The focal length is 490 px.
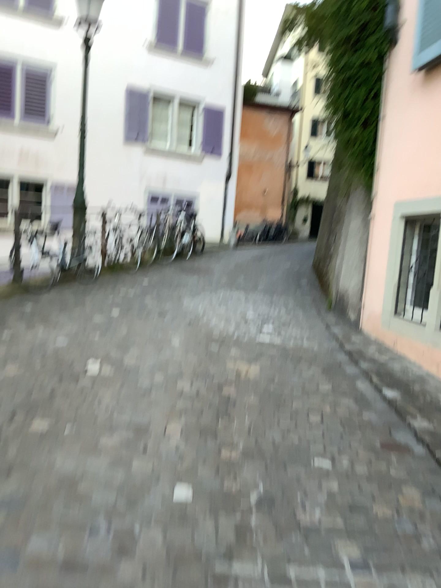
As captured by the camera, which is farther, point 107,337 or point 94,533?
point 107,337

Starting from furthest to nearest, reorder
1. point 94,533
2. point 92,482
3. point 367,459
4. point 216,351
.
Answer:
point 216,351 → point 367,459 → point 92,482 → point 94,533

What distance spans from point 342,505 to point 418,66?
147 inches

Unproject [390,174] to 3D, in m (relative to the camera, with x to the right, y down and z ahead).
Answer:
(1.64, -1.09, 4.72)

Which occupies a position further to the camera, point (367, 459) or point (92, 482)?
point (367, 459)

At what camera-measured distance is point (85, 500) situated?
1.99 m

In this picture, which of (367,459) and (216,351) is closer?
(367,459)

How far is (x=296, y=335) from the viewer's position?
479 centimetres

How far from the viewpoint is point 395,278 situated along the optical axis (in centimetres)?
468

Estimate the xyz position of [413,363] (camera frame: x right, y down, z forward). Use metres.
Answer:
(1.64, 0.64, 4.14)

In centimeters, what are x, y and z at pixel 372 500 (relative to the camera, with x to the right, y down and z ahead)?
(69, 97, 223)

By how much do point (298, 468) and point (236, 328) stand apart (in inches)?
95.7

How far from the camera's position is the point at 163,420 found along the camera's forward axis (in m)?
2.79

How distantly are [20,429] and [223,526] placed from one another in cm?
118

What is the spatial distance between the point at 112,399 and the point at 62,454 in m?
0.69

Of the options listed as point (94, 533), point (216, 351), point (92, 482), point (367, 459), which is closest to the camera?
point (94, 533)

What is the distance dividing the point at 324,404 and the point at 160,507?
156cm

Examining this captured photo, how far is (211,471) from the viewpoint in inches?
91.5

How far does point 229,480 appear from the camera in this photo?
2264 millimetres

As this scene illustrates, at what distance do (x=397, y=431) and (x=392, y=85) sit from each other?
10.7 feet

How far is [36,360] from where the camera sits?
3447mm

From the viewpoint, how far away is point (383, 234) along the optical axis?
4.78 m

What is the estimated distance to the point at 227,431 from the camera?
2746 millimetres
